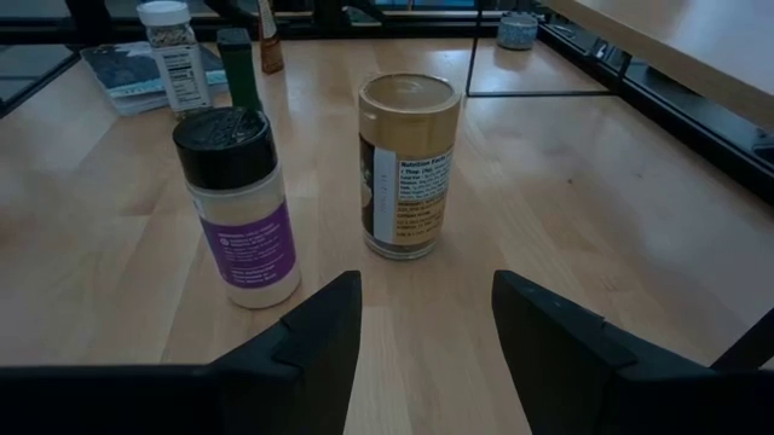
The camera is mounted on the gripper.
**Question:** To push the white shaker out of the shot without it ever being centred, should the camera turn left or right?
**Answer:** right

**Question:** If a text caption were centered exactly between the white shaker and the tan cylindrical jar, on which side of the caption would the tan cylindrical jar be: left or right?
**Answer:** right

